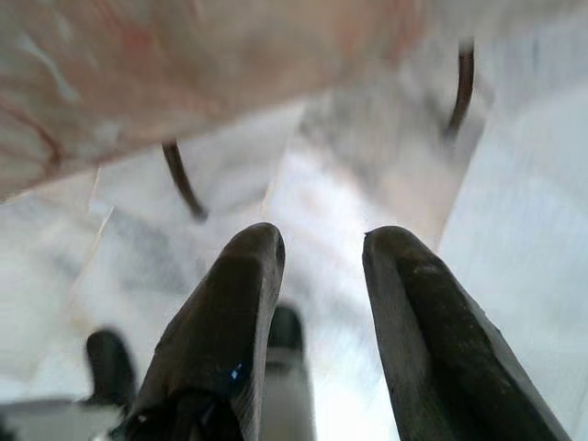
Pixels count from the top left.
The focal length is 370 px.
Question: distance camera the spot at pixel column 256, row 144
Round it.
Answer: 67 cm

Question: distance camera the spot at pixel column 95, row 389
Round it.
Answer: 63 cm

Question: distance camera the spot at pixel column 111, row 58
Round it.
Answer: 27 cm

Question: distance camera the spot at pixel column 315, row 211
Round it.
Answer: 66 cm

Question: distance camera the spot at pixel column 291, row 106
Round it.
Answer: 68 cm

